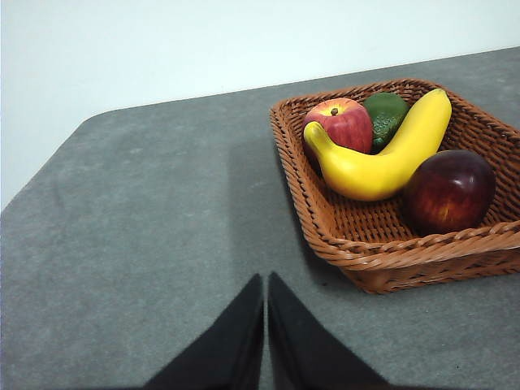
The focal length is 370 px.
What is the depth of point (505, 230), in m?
0.210
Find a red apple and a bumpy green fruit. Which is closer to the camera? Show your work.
Red apple: at (340, 123), depth ≈ 33.8 cm
Bumpy green fruit: at (386, 114), depth ≈ 38.1 cm
Depths: 33.8 < 38.1
Closer: red apple
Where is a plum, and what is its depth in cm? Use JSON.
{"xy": [448, 191], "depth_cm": 25.6}
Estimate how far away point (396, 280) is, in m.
0.241
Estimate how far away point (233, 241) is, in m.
0.329
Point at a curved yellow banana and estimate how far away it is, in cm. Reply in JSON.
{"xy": [382, 158], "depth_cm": 31.0}
